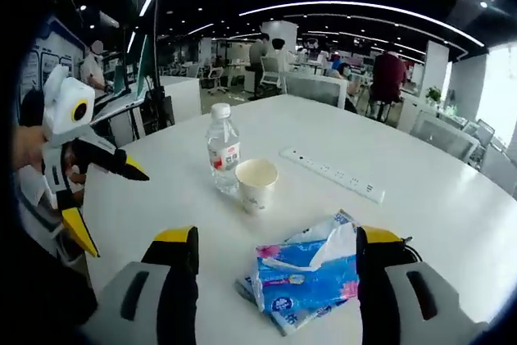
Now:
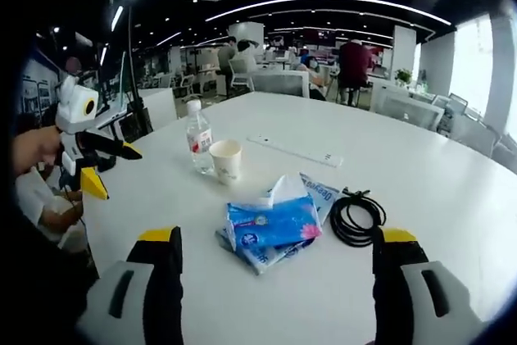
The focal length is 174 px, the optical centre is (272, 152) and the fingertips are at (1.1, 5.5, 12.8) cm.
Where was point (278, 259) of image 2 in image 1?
[310, 319]
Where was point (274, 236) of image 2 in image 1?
[311, 299]
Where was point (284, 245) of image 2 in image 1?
[320, 307]
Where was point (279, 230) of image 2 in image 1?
[317, 291]
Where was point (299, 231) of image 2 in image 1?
[339, 291]
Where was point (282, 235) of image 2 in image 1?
[320, 298]
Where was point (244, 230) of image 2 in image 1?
[276, 292]
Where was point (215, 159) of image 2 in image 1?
[241, 184]
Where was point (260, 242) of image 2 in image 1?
[295, 307]
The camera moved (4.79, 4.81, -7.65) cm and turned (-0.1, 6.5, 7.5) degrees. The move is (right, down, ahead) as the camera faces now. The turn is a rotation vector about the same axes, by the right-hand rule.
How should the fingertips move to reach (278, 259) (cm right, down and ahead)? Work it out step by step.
Match in image 1: (310, 319)
Lens distortion: too large to triangulate
Depth ≈ 21.8 cm
Right of the camera ≈ 0.9 cm
Down from the camera ≈ 15.4 cm
Offset = (right, down, depth) − fingertips = (0.9, 15.4, 21.8) − (1.1, 5.5, 12.8) = (-0.2, 9.9, 9.0) cm
If I closed now, would that point be between the fingertips? no
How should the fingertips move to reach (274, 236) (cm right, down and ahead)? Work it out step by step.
Match in image 1: (311, 299)
Lens distortion: too large to triangulate
Depth ≈ 23.5 cm
Right of the camera ≈ 0.4 cm
Down from the camera ≈ 12.3 cm
Offset = (right, down, depth) − fingertips = (0.4, 12.3, 23.5) − (1.1, 5.5, 12.8) = (-0.7, 6.8, 10.7) cm
If I closed now, would that point be between the fingertips? no
